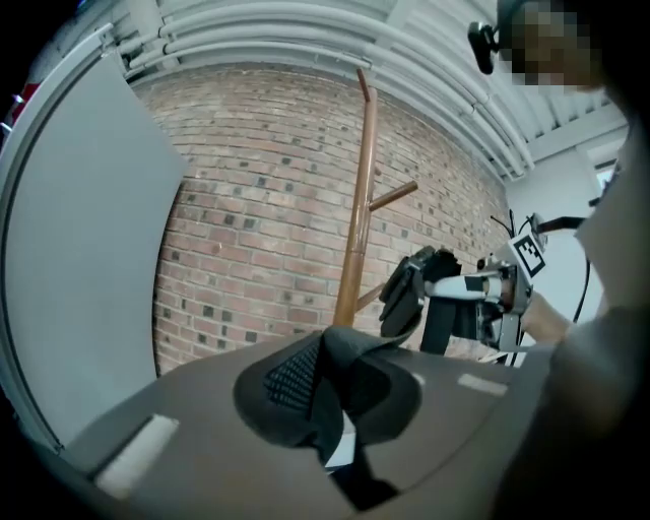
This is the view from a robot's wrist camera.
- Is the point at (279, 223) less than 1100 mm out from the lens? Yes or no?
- yes
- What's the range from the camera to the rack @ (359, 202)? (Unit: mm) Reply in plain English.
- Looks like 246 mm.
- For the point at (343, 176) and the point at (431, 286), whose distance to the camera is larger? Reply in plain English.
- The more distant is the point at (343, 176).
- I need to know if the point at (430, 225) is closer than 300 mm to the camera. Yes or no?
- no
